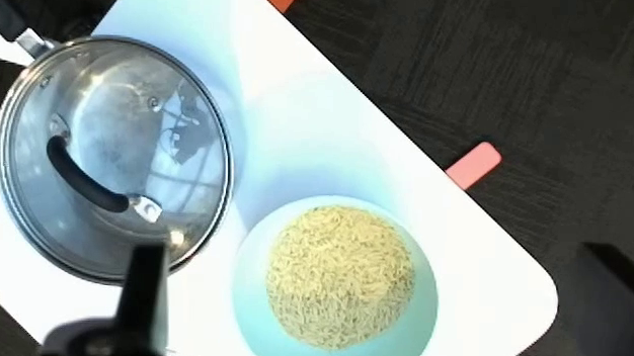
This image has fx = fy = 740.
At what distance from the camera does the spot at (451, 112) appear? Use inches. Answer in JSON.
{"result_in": 49.5}
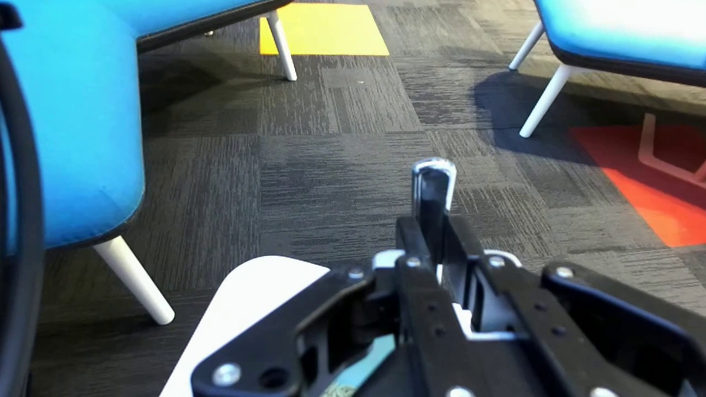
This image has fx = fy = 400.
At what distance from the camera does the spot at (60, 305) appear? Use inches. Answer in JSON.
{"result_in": 38.7}
